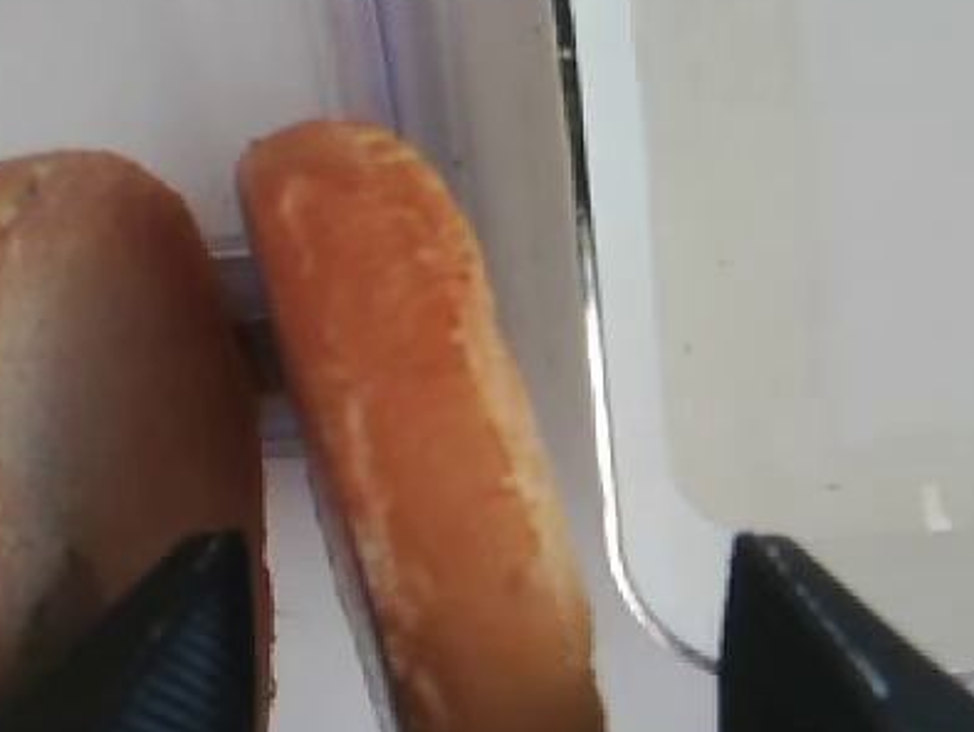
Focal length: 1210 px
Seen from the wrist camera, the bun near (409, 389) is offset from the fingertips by 7mm to the left.
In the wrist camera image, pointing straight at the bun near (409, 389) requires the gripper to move up.
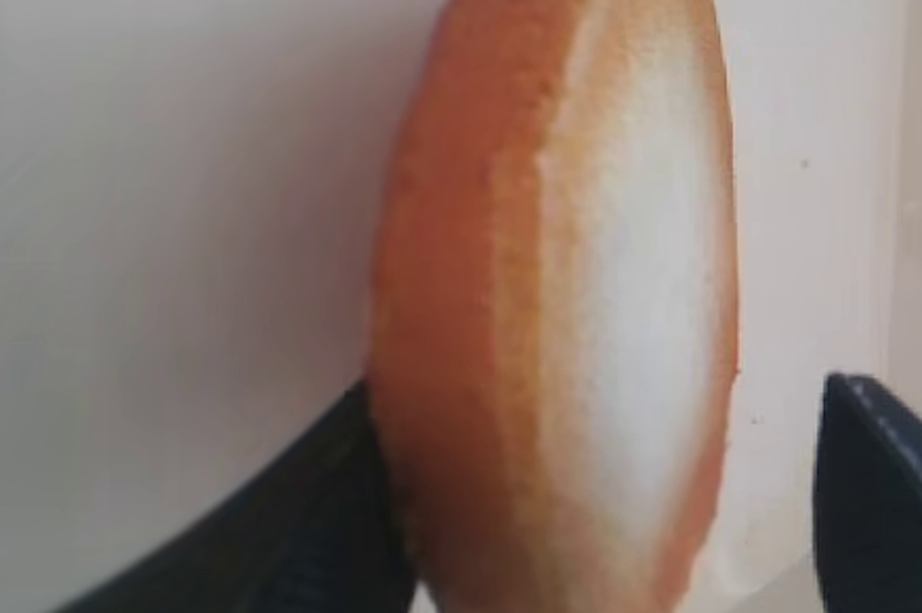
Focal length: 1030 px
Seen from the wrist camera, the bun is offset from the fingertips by 10mm to the left.
